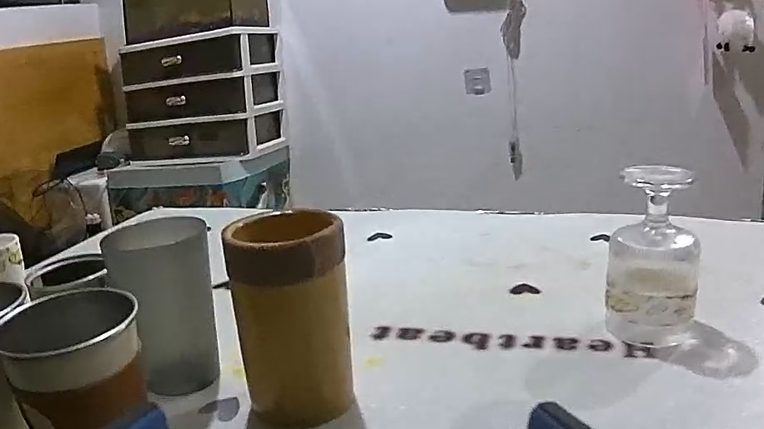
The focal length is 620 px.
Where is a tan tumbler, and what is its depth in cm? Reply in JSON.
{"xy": [286, 259], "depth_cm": 34.1}
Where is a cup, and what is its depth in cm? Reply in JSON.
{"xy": [91, 371], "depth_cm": 27.7}
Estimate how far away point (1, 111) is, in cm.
129.2
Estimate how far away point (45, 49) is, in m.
1.41
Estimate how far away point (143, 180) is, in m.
1.35
